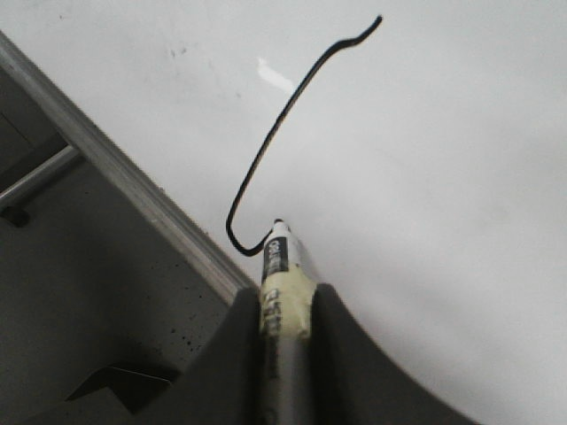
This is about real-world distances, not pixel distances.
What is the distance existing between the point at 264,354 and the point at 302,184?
0.115 meters

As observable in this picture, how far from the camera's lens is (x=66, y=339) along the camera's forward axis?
1139 mm

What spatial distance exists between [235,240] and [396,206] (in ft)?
0.273

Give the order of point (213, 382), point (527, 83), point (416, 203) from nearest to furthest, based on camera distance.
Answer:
point (213, 382)
point (527, 83)
point (416, 203)

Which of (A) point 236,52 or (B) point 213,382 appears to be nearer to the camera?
(B) point 213,382

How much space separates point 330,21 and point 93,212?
1.180 meters

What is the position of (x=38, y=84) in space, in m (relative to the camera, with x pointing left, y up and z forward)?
(0.161, 0.077, 0.284)

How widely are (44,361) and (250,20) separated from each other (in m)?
1.209

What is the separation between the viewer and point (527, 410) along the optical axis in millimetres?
166

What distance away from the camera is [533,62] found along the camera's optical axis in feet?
0.501

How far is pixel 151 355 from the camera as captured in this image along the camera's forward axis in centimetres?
109.4

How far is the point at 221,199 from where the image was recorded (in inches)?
8.82

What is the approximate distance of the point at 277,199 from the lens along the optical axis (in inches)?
8.26

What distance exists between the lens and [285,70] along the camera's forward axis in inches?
7.80

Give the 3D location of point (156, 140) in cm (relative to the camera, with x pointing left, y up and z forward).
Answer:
(7.2, 3.5, 24.0)

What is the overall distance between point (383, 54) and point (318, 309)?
0.118m

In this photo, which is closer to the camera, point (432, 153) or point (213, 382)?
point (213, 382)

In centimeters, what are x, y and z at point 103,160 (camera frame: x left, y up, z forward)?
(10.9, 2.5, 25.9)

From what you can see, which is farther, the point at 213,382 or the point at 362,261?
the point at 362,261

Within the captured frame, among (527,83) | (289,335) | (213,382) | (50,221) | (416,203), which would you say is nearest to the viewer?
(213,382)

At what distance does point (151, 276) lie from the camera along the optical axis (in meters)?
1.112

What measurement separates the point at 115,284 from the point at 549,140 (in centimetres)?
116.5

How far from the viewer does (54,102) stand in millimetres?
278
